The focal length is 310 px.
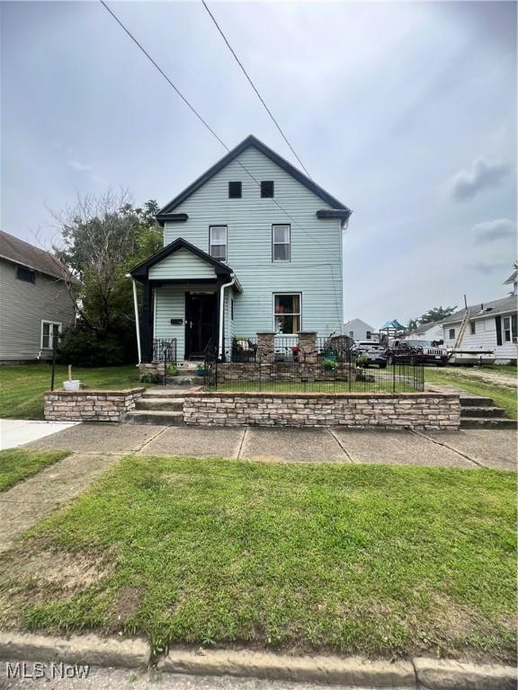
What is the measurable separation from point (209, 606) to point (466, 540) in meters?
2.03

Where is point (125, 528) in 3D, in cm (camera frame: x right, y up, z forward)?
(-110, -151, 252)

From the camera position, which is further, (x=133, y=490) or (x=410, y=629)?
(x=133, y=490)

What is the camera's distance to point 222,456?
4.32m

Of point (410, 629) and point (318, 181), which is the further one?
point (318, 181)

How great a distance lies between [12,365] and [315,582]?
63.2ft

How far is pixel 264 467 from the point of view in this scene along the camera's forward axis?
388 centimetres

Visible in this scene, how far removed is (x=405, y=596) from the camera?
6.20 ft

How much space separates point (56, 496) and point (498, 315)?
25.5 metres

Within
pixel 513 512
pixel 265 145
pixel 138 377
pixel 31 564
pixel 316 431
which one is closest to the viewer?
pixel 31 564

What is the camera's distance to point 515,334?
64.2 ft

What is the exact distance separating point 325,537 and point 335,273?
37.6 feet

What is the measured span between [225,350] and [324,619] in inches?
357

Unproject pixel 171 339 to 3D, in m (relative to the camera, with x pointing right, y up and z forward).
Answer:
(-3.29, 0.22, 11.51)

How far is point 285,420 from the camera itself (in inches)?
233

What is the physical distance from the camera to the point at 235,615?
5.74 ft

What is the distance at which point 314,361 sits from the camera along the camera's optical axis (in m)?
9.02

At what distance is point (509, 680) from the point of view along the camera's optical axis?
1.52 meters

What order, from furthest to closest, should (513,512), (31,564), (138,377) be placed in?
1. (138,377)
2. (513,512)
3. (31,564)

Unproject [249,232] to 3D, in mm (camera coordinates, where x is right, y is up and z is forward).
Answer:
(-394, 4708, 12812)

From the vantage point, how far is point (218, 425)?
5.96m

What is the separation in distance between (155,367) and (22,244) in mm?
16530

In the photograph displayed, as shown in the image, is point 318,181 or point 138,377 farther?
point 318,181
